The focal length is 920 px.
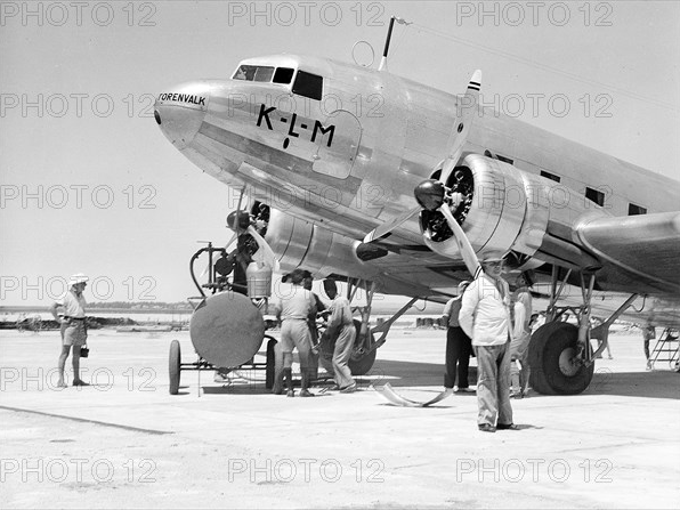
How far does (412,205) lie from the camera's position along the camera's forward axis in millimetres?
12180

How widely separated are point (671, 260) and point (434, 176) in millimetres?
3402

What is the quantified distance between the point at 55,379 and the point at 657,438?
9.55 meters

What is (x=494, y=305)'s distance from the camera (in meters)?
8.71

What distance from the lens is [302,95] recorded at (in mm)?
11258

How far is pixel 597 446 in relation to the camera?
7.30 metres

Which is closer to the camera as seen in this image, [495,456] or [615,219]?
[495,456]

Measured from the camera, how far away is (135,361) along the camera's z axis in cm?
1942

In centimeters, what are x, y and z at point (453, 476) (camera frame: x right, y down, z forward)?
(74, 144, 596)

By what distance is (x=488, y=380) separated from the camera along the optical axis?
8.58 metres

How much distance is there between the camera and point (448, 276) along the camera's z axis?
13.8 metres

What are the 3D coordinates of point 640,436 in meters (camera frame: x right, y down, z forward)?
(2.59, 1.56, 7.91)

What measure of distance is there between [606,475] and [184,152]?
264 inches

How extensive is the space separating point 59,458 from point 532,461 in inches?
133

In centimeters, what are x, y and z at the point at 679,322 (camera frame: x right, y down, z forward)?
(648, 128, 1755)

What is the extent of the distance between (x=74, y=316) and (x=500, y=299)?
259 inches

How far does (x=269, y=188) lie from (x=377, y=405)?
312 centimetres

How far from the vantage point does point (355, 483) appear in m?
5.74

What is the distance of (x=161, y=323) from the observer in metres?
59.9

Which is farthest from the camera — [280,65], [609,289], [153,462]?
[609,289]

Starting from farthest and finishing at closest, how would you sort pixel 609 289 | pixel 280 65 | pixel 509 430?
pixel 609 289
pixel 280 65
pixel 509 430

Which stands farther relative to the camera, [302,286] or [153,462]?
[302,286]

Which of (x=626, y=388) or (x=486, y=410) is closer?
(x=486, y=410)
